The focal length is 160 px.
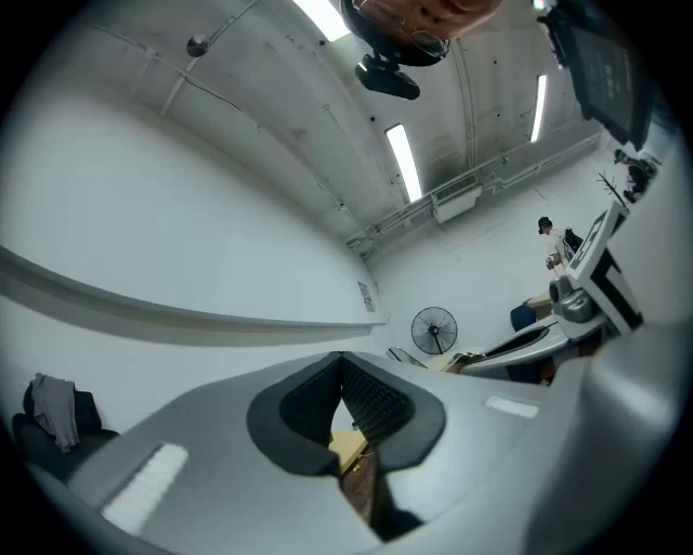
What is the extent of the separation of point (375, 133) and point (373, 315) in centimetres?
276.5

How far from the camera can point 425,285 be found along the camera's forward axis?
10.093 feet

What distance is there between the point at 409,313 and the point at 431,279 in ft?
2.696

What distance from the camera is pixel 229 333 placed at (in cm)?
90.8

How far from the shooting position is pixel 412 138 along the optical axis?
75.30 inches

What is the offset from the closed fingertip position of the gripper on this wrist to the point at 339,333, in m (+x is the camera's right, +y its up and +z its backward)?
(-0.072, -0.678, -1.870)

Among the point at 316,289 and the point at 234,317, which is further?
the point at 316,289

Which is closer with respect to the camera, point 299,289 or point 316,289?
point 299,289

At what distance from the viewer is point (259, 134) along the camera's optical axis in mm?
1297

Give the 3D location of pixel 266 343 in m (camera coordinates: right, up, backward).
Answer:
(-0.587, -0.515, -1.116)

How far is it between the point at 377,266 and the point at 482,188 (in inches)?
114.22

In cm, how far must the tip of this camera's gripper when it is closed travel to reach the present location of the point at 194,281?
102.6

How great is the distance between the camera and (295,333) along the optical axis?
1398mm

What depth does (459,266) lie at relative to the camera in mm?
2806

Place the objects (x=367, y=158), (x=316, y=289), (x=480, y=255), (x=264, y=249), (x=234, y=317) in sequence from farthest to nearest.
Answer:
(x=480, y=255), (x=367, y=158), (x=316, y=289), (x=264, y=249), (x=234, y=317)

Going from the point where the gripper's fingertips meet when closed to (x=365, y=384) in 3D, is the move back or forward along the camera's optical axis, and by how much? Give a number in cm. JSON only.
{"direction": "back", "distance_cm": 3.3}

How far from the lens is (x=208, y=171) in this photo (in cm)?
103.3

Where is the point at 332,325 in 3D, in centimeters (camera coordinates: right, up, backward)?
(-13.1, -57.6, -180.3)

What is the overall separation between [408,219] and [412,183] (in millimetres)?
1165

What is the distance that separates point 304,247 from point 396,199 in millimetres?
1928

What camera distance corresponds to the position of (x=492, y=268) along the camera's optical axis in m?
2.452

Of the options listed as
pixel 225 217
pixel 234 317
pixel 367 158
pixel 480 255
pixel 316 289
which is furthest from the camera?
pixel 480 255

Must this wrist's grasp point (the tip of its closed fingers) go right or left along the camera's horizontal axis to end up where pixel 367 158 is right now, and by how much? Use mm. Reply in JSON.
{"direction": "right", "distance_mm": 325}

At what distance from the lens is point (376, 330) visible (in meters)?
2.830

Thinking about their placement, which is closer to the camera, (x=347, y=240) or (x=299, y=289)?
(x=299, y=289)

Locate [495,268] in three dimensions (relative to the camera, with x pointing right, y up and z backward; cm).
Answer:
(282.5, 12.9, -241.3)

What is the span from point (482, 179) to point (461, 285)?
2.266 meters
